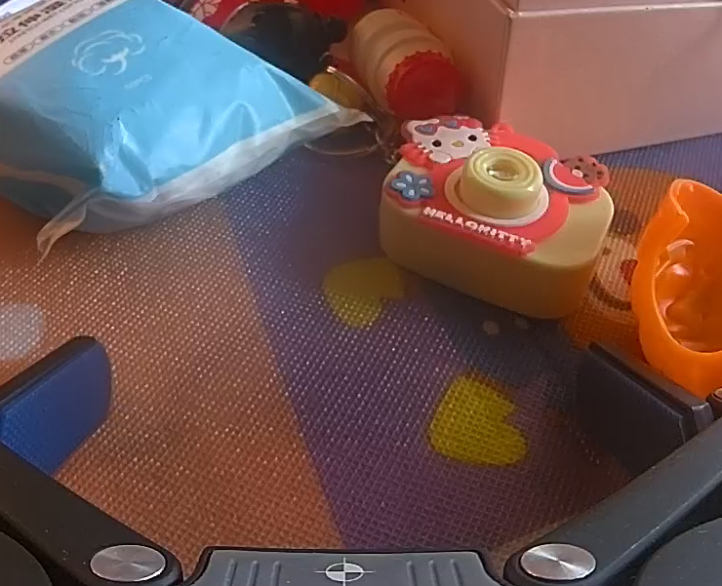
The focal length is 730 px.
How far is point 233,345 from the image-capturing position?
0.158 m

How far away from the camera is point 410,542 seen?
12.7 centimetres

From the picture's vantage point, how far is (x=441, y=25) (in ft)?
0.670

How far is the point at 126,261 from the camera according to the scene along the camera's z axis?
17.3cm

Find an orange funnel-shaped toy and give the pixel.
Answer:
(721, 293)

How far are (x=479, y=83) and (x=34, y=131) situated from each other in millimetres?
114

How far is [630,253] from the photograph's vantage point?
17.9 centimetres

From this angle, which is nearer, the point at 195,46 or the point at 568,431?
the point at 568,431

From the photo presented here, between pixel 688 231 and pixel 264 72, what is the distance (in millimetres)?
109

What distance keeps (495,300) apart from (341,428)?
46 millimetres

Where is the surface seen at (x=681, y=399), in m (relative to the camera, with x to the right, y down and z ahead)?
(0.047, 0.017, 0.101)

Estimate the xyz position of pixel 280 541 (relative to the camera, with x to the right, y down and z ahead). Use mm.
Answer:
(-14, 45, 126)

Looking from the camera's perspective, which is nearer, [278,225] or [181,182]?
[181,182]

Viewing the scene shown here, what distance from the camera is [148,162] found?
151 mm

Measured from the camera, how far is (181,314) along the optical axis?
163mm

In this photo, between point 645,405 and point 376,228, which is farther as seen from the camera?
point 376,228

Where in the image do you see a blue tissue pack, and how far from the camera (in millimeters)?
[126, 107], 152 millimeters

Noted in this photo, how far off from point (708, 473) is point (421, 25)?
0.547 ft

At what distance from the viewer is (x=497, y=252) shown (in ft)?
0.504
